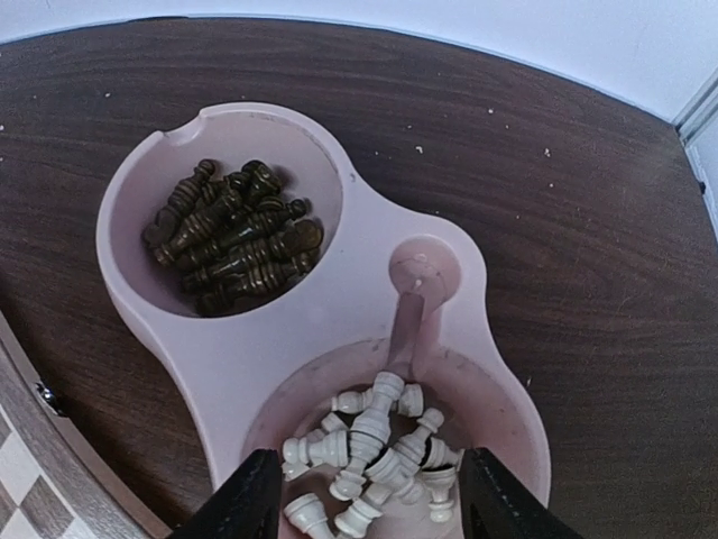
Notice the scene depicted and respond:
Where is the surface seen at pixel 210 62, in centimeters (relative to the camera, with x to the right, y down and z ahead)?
(-13.9, -18.4, 29.1)

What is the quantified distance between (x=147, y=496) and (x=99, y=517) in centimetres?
3.1

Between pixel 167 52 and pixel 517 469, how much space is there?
42.3 centimetres

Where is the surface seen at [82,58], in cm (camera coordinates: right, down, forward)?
(-30.5, -22.4, 29.1)

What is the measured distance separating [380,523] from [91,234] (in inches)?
9.73

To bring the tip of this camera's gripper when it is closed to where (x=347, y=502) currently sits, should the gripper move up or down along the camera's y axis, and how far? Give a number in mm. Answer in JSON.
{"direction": "down", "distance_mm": 53}

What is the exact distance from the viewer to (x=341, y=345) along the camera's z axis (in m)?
0.149

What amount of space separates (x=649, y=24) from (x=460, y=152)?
29.5cm

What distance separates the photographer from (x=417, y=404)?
166 mm

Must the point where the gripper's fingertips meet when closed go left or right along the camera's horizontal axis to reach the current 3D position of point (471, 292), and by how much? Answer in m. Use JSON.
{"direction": "right", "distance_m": 0.046}

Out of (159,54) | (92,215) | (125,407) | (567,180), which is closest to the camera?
(125,407)

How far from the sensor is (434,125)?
0.916 ft

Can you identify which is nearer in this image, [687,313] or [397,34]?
[687,313]

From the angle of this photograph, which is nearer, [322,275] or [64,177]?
[322,275]

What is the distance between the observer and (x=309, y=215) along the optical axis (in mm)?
219

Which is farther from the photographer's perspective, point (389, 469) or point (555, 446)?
point (555, 446)

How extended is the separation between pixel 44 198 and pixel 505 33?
45.9cm

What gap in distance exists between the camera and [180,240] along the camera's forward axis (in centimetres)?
18.7

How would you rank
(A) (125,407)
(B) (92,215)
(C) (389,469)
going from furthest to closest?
(B) (92,215) → (A) (125,407) → (C) (389,469)

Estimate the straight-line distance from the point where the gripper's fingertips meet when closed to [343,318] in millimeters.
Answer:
71

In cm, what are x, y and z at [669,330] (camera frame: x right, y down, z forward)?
(23.6, 5.0, 22.7)

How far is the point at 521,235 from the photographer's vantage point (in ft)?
0.800

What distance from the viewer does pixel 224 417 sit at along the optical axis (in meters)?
0.133

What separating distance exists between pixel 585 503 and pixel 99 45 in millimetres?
590

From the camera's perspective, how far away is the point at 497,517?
6.1cm

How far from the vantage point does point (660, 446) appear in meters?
0.188

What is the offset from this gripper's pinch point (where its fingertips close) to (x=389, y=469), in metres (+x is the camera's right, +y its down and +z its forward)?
(0.009, 0.031, 0.053)
